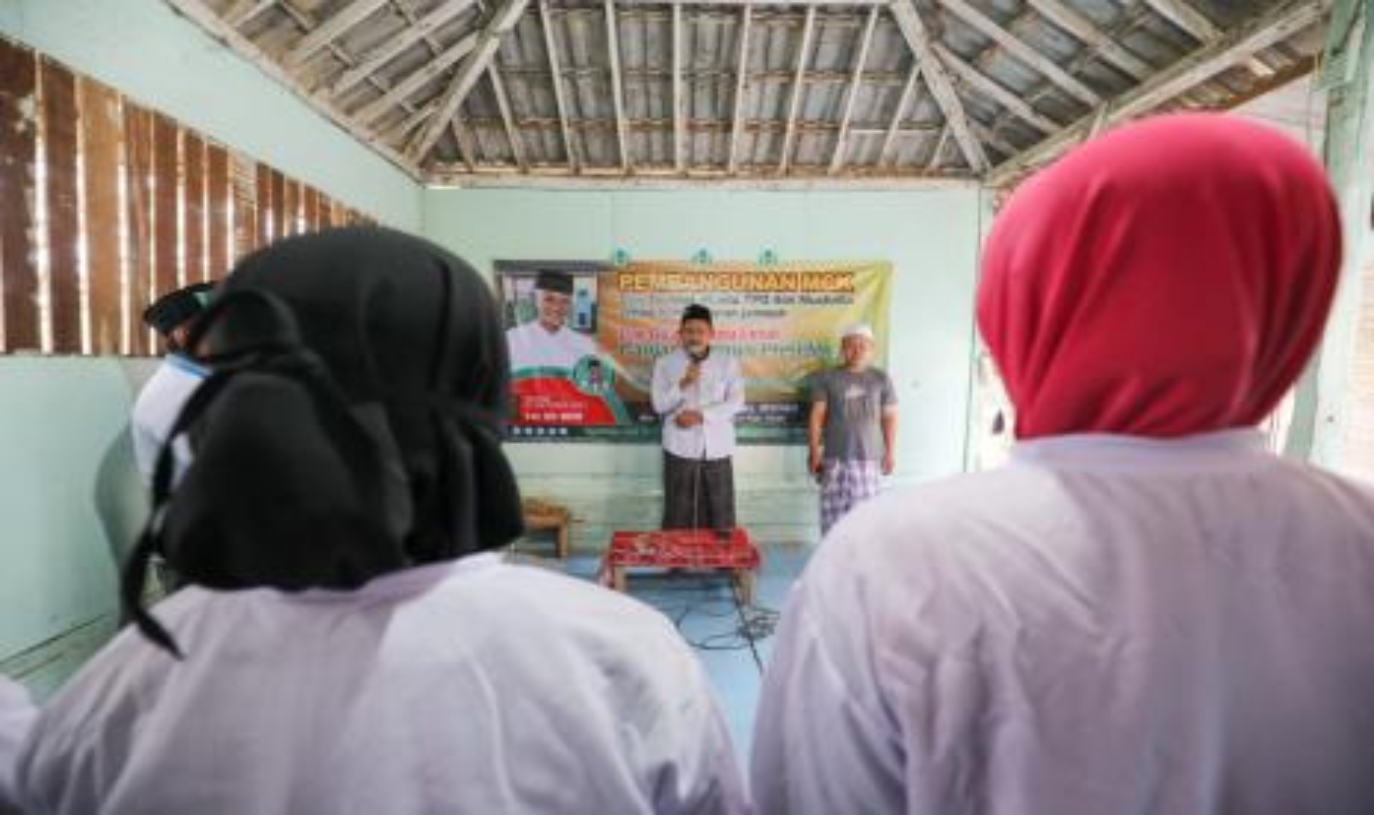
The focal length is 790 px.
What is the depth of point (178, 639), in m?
0.566
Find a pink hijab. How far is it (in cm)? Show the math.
Location: (1159, 279)
Edges: (1000, 367), (1328, 187)
Span in pixels = √((1328 − 1000)² + (367 − 187)²) = 374 px
Real span ≈ 26.5 cm
Distance = focal length × real span / span in pixels = 790 × 26.5 / 374 = 56.0 cm
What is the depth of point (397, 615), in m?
0.560
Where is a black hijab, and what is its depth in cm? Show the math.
Location: (338, 423)
Edges: (152, 639), (471, 270)
Span in pixels = √((471 − 152)² + (639 − 270)²) = 488 px
Real span ≈ 33.7 cm
Distance = focal length × real span / span in pixels = 790 × 33.7 / 488 = 54.6 cm
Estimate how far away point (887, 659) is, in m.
0.580
